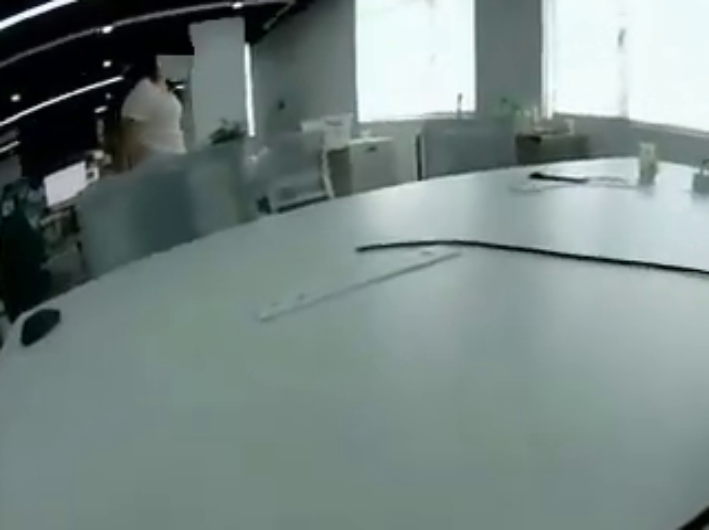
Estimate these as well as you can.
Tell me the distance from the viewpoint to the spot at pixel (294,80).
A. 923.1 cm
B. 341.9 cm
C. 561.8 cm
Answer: C.
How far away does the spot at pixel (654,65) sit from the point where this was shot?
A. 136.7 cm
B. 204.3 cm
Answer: B.
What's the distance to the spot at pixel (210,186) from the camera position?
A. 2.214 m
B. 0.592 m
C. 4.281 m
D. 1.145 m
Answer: D.
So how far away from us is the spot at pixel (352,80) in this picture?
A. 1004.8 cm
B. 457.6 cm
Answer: B.
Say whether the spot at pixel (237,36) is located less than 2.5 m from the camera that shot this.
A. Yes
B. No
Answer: B.
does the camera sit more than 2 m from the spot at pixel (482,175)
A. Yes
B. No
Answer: B.
